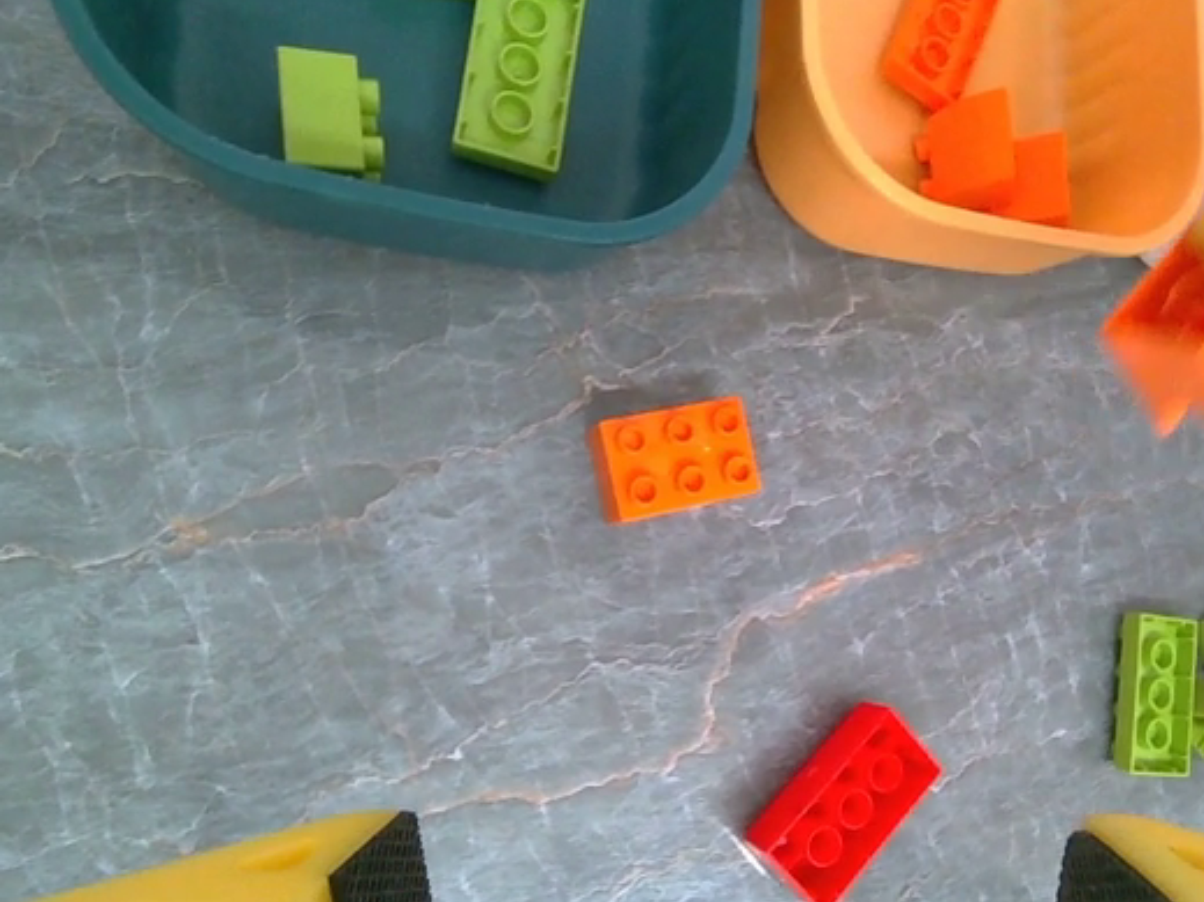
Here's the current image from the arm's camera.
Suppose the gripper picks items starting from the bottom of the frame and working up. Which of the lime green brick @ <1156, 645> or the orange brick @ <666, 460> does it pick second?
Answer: the orange brick
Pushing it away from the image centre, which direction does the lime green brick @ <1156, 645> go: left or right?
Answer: right
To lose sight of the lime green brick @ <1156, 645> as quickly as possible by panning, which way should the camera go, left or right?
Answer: left
